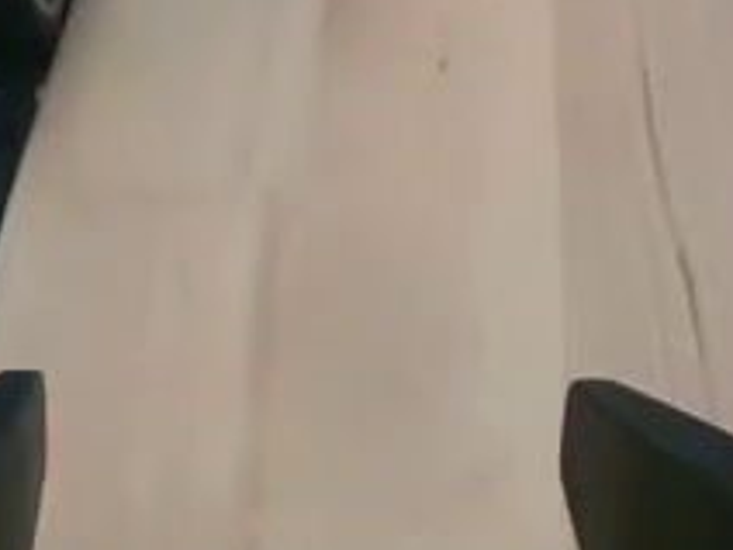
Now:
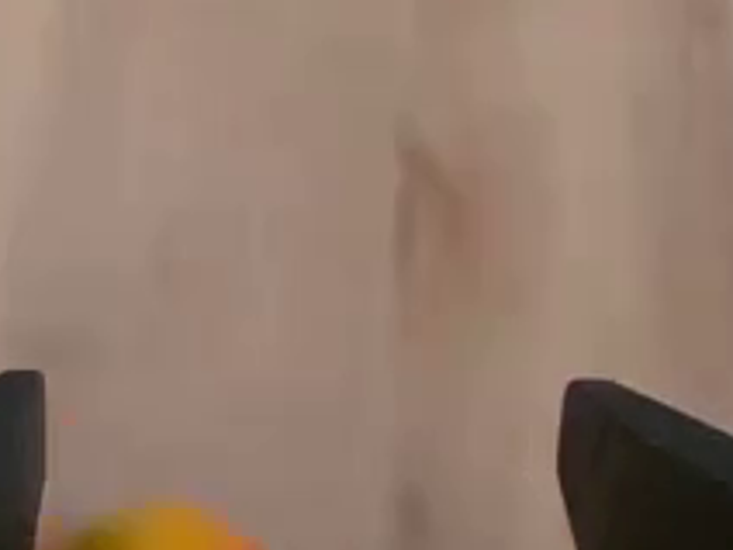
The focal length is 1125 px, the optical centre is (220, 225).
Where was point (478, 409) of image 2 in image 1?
out of view
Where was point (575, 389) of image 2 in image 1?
on the gripper
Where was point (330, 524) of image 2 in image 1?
out of view
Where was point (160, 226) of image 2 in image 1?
out of view
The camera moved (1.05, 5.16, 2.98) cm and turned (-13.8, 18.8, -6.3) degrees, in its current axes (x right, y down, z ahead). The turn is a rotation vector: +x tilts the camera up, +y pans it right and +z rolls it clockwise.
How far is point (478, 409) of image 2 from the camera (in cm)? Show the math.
Same point in image 1: out of view, so can't triangulate
Depth ≈ 13.3 cm
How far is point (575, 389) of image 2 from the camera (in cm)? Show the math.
Same point in image 1: it moves with the camera, so can't triangulate
Depth ≈ 10.4 cm
